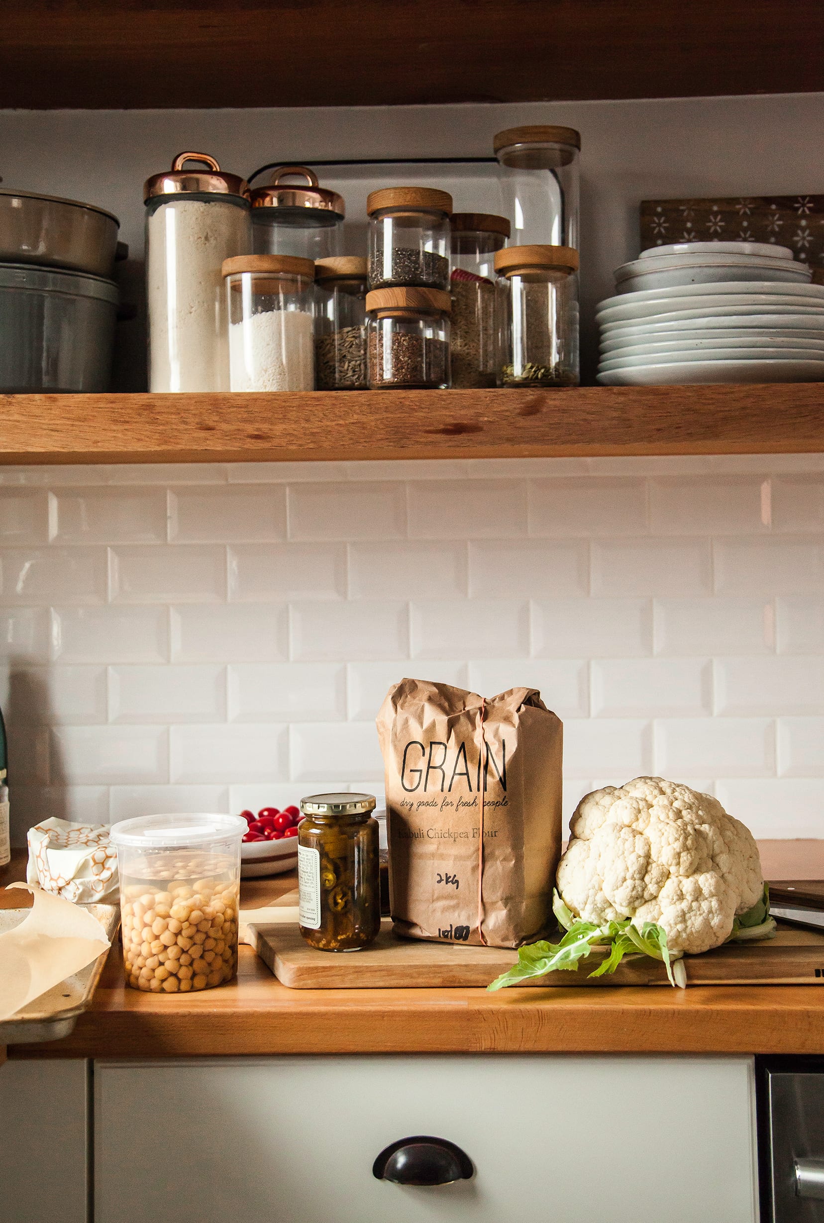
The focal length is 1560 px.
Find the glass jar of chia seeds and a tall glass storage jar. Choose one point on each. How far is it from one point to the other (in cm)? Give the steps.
Glass jar of chia seeds: at (474, 297), depth ≈ 172.8 cm
Tall glass storage jar: at (191, 270), depth ≈ 170.6 cm
Offset in the image plane ≈ 31.1 cm
Depth offset = 172.8 - 170.6 = 2.2 cm
Straight-line distance = √(offset in the image plane² + depth offset²) = √(31.1² + 2.2²) = 31.2 cm
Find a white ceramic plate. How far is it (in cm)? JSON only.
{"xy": [720, 250], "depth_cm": 169.7}
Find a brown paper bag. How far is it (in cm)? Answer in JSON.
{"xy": [471, 812], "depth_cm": 150.1}
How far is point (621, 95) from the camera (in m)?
1.910
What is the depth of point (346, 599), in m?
1.939
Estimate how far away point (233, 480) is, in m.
1.934
